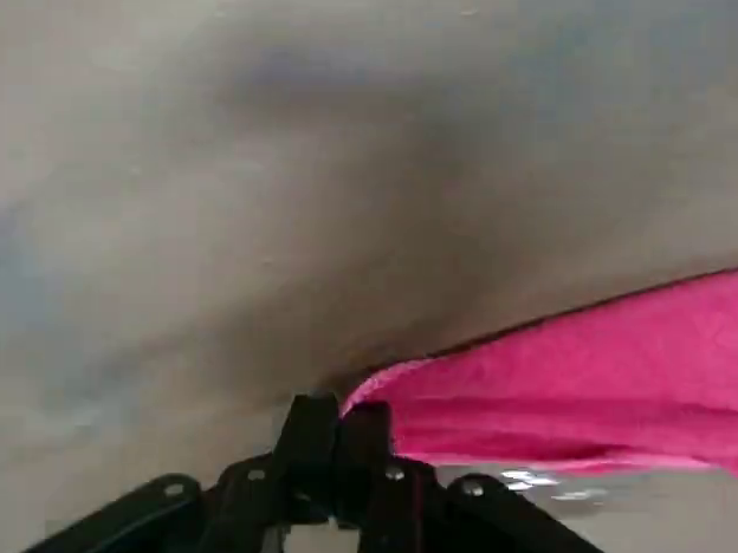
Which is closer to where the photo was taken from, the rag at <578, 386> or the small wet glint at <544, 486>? rag
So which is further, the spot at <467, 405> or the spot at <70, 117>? spot at <467, 405>
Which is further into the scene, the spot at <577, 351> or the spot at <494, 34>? spot at <577, 351>
